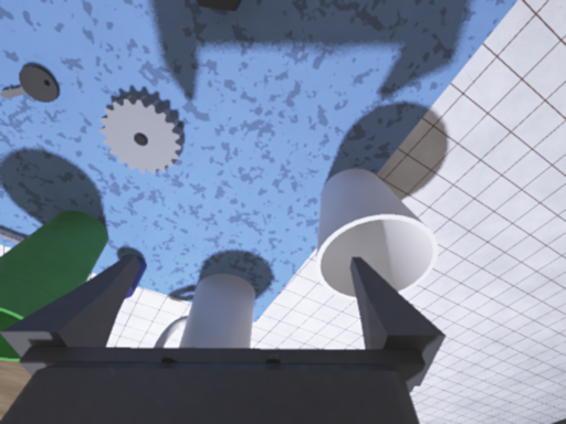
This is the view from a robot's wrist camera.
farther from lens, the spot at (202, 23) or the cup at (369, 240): the cup at (369, 240)
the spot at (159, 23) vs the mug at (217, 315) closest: the spot at (159, 23)
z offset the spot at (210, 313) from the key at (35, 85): 0.07 m
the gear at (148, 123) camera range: 0.20 m
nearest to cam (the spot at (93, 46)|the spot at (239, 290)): the spot at (93, 46)
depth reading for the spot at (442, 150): 0.23 m
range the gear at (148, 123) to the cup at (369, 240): 0.19 m
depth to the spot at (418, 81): 0.20 m
